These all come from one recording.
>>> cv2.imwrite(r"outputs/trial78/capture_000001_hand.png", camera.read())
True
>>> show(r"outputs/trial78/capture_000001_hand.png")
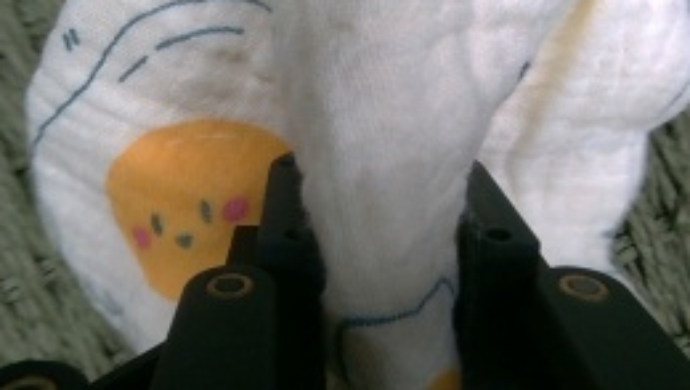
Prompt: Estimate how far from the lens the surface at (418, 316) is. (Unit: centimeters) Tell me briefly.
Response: Approximately 8.0 cm.

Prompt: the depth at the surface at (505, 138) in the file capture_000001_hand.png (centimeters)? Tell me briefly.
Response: 10.4 cm, roughly.

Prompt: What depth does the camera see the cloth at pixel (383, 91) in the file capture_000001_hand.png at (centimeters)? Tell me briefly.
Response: Close to 7.6 cm.

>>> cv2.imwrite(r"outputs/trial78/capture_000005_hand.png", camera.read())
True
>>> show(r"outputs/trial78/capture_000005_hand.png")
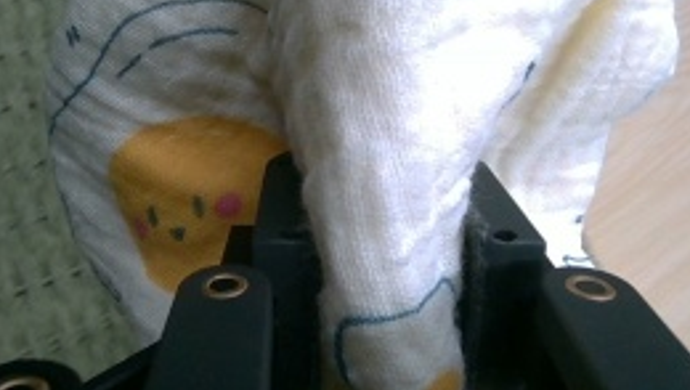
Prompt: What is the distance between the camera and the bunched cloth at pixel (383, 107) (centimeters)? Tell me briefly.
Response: 7.5 cm, roughly.

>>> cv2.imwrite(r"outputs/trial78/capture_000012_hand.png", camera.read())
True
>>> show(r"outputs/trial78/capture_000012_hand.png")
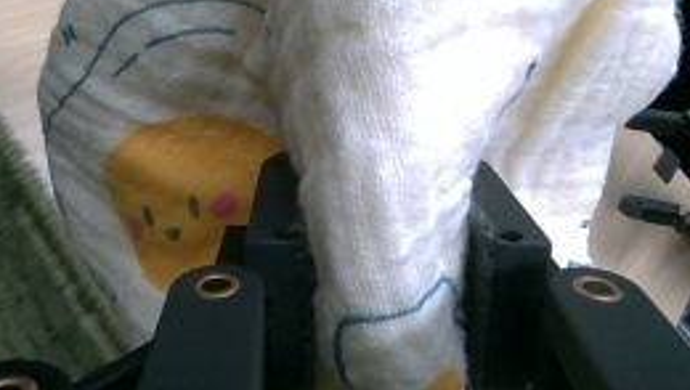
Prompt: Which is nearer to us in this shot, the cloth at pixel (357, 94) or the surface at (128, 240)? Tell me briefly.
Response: The cloth at pixel (357, 94), it seems.

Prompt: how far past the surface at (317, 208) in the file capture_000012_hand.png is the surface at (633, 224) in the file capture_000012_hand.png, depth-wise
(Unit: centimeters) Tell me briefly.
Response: 44.9 cm, approximately.

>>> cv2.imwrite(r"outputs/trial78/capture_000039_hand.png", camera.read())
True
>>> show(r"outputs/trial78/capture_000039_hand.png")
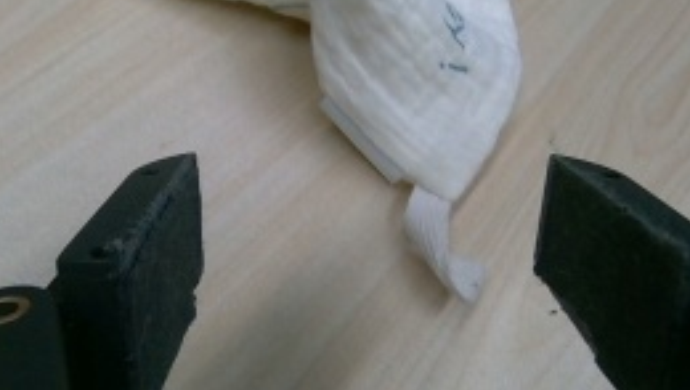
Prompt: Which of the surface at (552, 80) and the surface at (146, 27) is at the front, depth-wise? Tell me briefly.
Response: The surface at (146, 27) is closer.

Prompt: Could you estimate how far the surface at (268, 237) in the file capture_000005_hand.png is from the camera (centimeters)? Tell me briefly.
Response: Roughly 7.9 cm.

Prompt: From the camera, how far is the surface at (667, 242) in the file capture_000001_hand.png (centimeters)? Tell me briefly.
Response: Roughly 13.7 cm from the viewpoint.

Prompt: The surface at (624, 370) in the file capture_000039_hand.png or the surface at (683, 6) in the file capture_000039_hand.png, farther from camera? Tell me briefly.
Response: the surface at (683, 6) in the file capture_000039_hand.png

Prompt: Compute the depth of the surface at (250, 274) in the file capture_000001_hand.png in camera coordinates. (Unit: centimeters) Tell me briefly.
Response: Looks like 7.6 cm.

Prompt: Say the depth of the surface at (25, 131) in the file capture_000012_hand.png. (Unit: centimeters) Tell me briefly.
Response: Its depth is about 30.6 cm.

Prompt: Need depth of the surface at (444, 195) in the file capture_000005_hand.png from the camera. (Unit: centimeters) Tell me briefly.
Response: Around 7.9 cm.

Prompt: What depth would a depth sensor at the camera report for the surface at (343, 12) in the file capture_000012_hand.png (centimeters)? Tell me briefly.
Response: About 7.4 cm.

